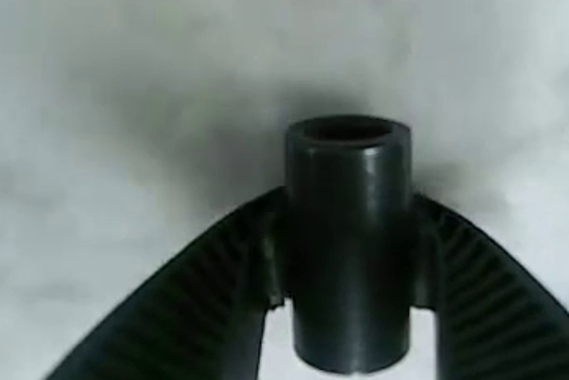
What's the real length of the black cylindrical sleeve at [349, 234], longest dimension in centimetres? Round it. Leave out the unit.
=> 4
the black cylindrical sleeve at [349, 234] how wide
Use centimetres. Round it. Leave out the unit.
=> 2
